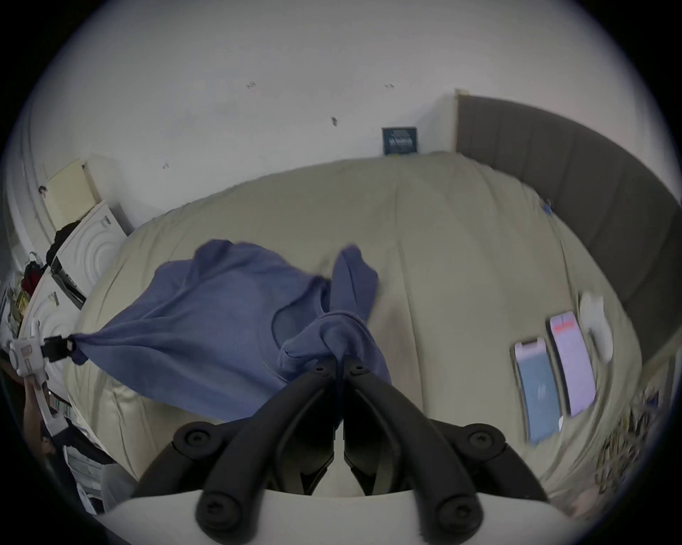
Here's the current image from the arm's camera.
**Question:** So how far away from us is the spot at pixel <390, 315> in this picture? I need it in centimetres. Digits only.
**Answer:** 26.4

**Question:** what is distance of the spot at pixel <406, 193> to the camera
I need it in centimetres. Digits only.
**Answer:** 48.0

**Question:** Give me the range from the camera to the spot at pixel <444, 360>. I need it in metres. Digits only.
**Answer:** 0.209

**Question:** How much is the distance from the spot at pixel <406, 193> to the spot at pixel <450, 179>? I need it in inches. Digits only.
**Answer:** 7.2

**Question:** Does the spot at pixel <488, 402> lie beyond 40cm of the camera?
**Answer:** No

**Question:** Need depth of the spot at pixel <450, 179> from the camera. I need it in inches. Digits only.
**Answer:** 20.1

